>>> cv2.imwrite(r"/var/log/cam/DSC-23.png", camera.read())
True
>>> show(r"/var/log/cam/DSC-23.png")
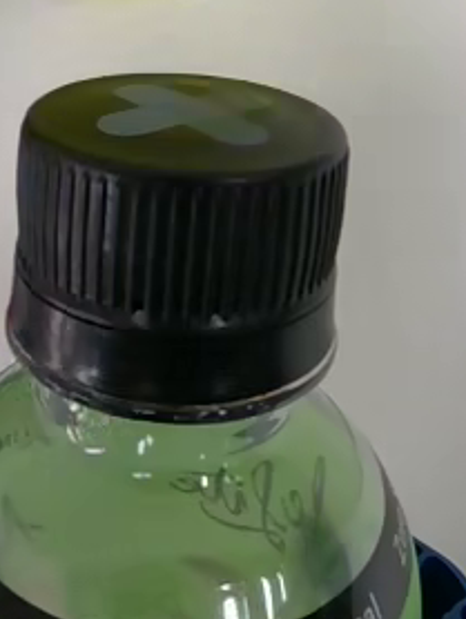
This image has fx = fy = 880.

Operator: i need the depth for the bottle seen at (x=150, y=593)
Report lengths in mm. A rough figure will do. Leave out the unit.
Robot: 96
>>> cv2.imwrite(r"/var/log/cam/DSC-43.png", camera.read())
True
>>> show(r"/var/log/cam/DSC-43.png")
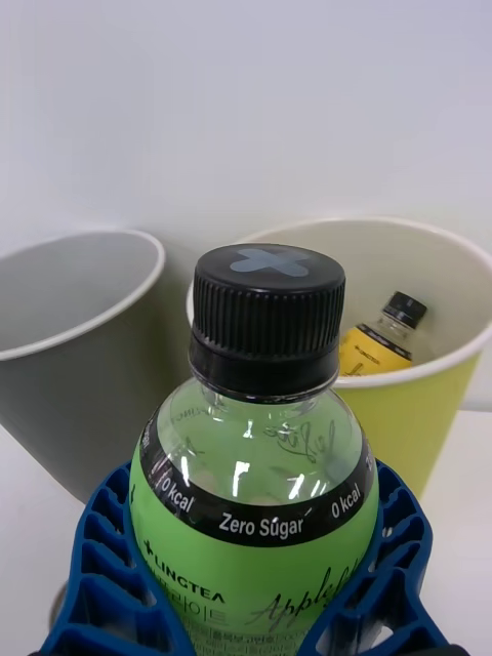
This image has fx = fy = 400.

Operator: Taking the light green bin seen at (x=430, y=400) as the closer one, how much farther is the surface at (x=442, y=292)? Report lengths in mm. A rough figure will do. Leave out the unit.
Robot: 84
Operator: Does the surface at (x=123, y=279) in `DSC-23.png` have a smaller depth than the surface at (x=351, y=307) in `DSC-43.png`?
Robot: yep
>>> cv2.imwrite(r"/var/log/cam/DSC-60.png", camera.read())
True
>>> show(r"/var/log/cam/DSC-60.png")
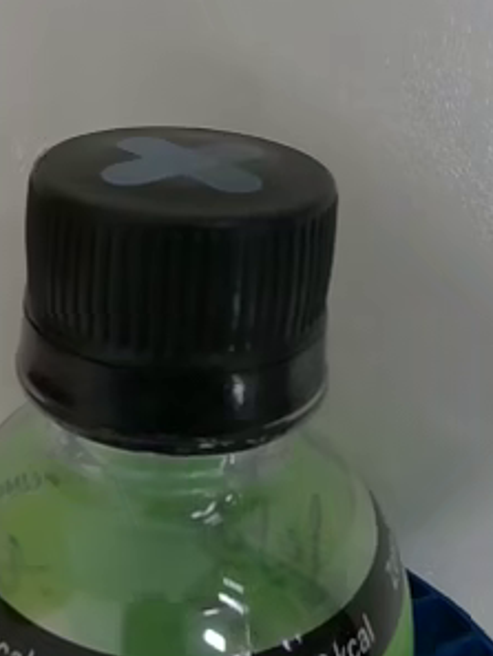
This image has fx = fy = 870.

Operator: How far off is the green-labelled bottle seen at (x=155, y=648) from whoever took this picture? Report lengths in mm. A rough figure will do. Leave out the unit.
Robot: 98
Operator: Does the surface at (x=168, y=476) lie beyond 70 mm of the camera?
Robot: yep
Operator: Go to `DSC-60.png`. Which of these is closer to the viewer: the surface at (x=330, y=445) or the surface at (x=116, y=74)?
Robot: surface at (x=116, y=74)
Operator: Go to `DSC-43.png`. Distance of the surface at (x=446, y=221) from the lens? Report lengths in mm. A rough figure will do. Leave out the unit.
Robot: 330
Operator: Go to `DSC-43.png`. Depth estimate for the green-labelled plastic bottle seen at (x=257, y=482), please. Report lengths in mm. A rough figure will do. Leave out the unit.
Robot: 92
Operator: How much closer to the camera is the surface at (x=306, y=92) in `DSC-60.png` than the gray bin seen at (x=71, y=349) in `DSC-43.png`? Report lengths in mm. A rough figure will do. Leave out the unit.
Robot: 167
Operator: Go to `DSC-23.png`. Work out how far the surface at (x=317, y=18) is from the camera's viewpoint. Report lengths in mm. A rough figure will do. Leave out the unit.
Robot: 272
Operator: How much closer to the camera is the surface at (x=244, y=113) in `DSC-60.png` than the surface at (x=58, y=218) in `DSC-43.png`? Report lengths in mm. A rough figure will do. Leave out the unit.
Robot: 293
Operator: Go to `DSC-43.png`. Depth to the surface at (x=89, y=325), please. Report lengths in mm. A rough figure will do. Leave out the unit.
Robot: 275
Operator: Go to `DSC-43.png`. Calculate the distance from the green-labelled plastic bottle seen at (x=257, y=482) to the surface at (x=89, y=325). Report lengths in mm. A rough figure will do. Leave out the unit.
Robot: 216
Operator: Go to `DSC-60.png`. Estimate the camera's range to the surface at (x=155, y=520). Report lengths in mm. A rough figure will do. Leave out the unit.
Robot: 103
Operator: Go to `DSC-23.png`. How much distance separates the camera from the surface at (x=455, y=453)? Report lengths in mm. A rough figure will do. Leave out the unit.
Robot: 243
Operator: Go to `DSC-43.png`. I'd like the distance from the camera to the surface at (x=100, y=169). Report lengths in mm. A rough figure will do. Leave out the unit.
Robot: 365
